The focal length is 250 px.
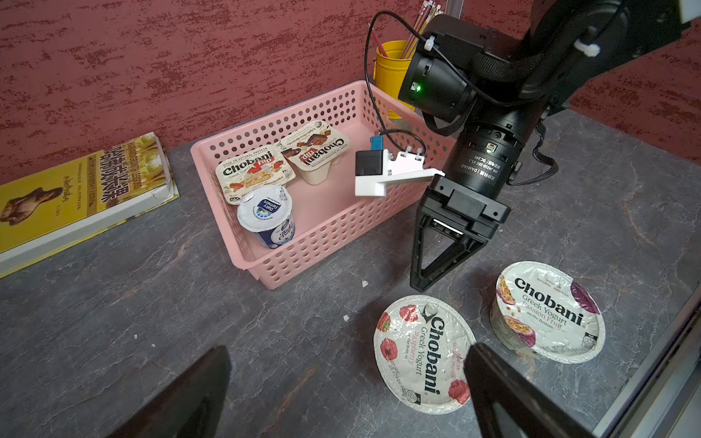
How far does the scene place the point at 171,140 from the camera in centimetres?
54.3

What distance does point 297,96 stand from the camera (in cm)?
63.9

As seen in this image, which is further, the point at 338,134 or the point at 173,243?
the point at 338,134

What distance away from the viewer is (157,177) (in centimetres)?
42.0

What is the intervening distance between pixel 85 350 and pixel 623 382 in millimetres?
603

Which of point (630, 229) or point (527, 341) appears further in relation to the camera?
point (630, 229)

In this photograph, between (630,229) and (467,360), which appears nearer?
(467,360)

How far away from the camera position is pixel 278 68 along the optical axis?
571 mm

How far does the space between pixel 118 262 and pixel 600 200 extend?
0.752m

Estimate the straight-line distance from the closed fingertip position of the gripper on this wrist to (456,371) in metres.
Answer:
0.179

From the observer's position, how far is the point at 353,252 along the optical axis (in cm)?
35.7

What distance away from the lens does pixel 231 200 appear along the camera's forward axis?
1.192 feet

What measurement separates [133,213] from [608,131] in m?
0.897

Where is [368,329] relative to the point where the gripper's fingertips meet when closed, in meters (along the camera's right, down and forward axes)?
(0.024, 0.076, 0.200)

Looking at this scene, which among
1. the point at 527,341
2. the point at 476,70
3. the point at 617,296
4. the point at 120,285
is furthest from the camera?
the point at 120,285

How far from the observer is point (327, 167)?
0.425 m

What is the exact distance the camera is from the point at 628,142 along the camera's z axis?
0.468 m

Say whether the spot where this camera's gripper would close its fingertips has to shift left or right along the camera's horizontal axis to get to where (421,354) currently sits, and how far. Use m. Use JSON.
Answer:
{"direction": "right", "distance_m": 0.070}

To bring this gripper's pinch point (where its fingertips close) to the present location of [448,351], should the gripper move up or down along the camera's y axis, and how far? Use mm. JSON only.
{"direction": "down", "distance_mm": 70}

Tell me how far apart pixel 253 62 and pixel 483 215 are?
55.8cm

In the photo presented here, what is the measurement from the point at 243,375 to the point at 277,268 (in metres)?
0.113

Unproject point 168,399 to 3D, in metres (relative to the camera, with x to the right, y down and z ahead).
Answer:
(-0.049, 0.047, 0.067)

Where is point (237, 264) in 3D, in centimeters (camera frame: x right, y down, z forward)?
(-11.7, 4.7, 26.0)

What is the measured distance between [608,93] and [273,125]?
0.712 m

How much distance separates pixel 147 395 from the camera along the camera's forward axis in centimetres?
26.6

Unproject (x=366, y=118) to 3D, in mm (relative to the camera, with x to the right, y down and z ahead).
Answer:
(40, -195, 522)

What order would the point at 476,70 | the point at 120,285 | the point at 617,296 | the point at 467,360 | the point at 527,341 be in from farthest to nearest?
the point at 120,285 → the point at 617,296 → the point at 527,341 → the point at 476,70 → the point at 467,360
